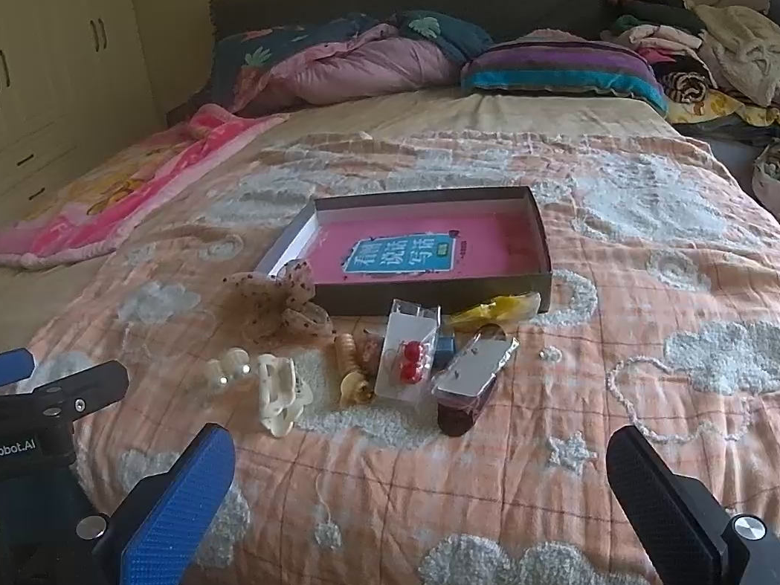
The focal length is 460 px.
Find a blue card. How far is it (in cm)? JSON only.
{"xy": [402, 253], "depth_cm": 53.2}
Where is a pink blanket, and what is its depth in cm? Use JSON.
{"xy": [117, 212], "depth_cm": 80.0}
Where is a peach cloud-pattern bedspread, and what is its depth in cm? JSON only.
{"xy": [369, 535], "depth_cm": 27.8}
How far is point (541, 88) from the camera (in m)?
1.236
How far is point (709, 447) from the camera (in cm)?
27.8
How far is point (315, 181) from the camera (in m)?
0.786
